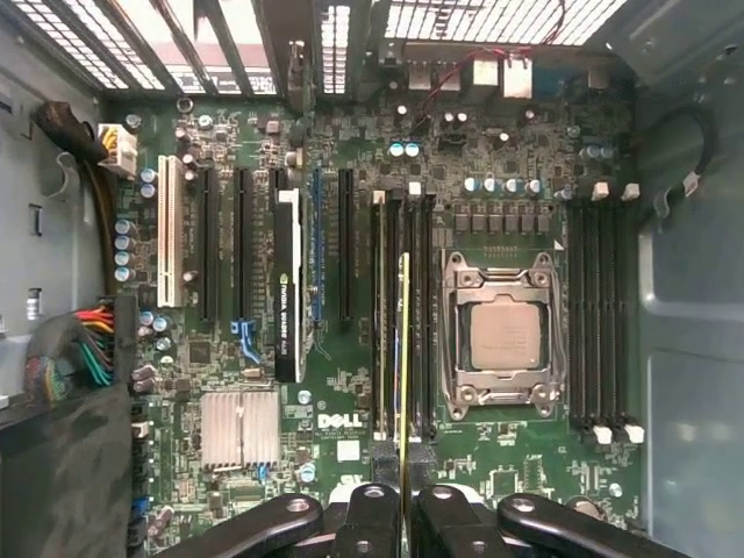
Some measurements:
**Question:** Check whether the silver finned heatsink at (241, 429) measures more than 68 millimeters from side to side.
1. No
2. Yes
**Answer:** 1

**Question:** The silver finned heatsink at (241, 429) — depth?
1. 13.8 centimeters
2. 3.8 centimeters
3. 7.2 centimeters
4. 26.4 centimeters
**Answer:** 4

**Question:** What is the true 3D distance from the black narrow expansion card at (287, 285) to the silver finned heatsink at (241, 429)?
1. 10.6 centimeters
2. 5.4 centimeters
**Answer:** 1

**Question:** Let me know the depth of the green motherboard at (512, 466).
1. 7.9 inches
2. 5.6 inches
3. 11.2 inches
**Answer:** 3

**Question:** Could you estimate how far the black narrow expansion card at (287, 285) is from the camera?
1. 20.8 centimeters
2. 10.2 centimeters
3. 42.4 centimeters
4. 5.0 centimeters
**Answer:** 1

